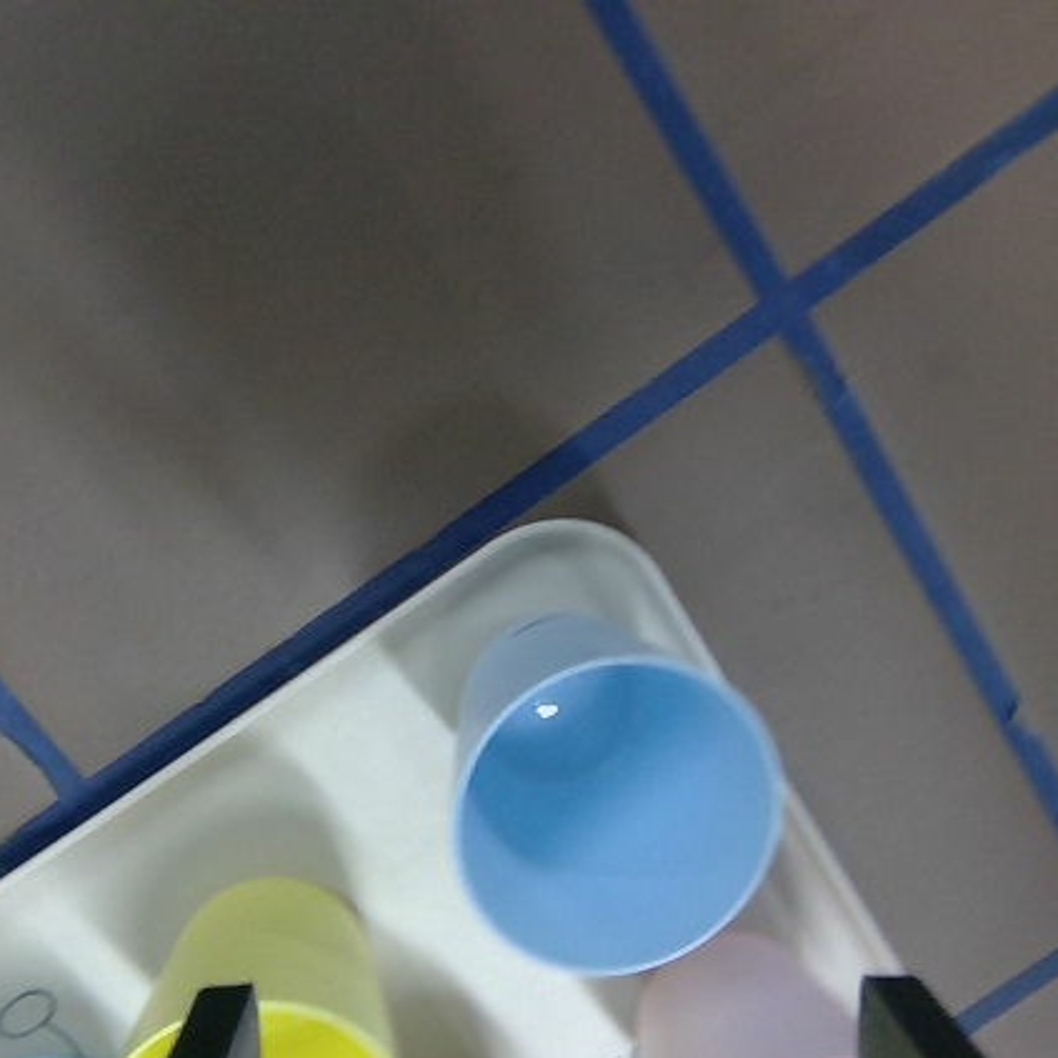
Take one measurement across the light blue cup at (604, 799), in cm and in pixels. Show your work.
Real size: about 8.0 cm
Edge pixels: (528, 952), (675, 659)
Size in pixels = sqrt((675 - 528)^2 + (952 - 659)^2) = 328 px
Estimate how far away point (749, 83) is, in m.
0.309
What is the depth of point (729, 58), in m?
0.306
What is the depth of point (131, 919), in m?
0.340
